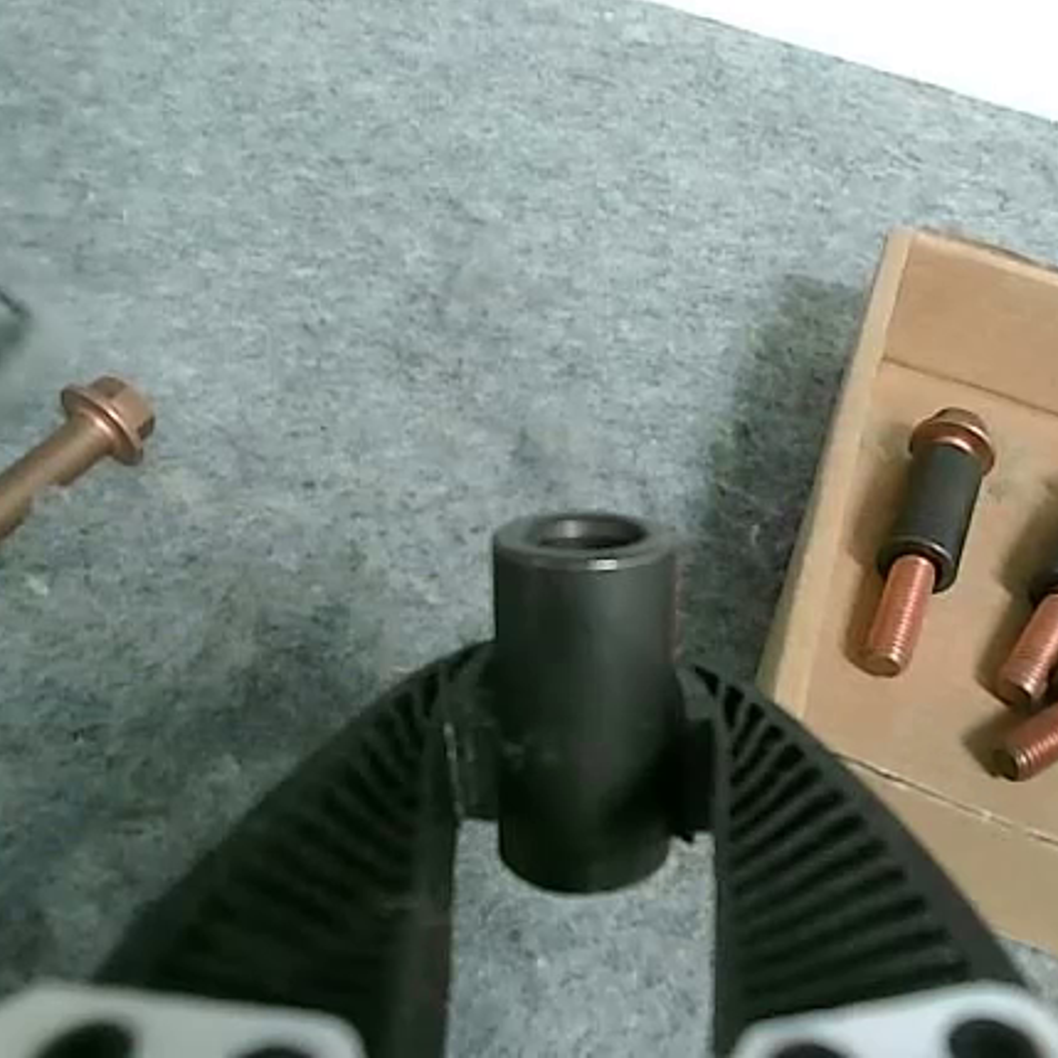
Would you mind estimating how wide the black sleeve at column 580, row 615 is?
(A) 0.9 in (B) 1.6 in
A
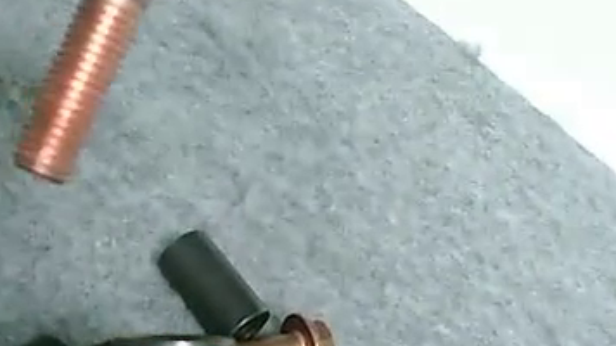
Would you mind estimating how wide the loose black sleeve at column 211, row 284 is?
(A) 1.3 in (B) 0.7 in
B
